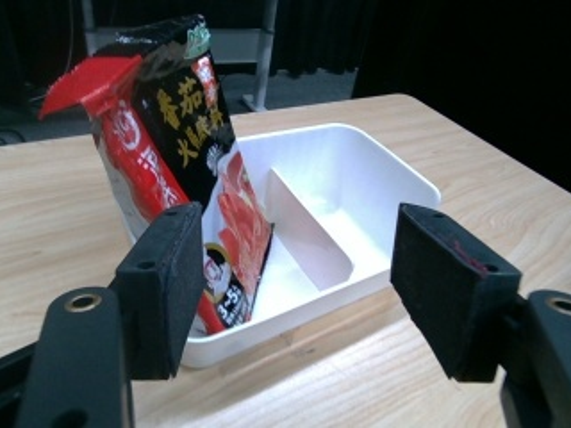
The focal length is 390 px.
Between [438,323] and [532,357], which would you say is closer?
[532,357]

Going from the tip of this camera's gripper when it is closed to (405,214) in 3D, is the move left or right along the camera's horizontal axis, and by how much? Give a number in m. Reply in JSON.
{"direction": "right", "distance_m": 0.026}

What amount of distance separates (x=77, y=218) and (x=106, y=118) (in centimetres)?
21.2

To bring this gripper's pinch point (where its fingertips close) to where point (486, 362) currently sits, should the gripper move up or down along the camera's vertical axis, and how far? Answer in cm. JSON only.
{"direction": "down", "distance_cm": 2.2}

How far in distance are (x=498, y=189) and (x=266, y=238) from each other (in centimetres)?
35.0

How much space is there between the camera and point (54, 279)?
0.293 metres

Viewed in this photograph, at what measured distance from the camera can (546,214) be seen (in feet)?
1.626

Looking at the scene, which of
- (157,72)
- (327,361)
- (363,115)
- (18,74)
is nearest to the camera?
(157,72)

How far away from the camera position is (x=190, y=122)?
0.261m

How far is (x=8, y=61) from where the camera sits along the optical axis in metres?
1.334

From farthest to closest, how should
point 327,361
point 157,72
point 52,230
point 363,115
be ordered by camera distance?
1. point 363,115
2. point 52,230
3. point 327,361
4. point 157,72

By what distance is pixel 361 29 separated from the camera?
97.16 inches

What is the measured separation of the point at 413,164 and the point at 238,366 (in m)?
0.373

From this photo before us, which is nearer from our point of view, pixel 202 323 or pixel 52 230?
pixel 202 323

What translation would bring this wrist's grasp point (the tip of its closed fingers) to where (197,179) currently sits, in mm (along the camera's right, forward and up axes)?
(-61, 134, 29)

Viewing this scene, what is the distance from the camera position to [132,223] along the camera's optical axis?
0.689 ft

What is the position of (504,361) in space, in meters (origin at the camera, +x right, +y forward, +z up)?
(0.040, 0.073, -0.027)

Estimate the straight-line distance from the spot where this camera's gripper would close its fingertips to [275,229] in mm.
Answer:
257

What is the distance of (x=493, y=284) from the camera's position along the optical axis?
0.232 ft

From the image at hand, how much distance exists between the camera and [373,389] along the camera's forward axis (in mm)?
279

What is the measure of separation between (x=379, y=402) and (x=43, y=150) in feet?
1.358

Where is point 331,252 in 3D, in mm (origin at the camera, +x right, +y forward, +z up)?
(35, 303, -30)

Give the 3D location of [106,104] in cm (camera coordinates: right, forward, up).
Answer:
(-7.8, 16.3, 4.8)

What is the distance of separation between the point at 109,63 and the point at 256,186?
191mm

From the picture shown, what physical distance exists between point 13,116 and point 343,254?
1.789 m

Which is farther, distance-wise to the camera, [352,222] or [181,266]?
[352,222]

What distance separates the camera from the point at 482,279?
0.071 m
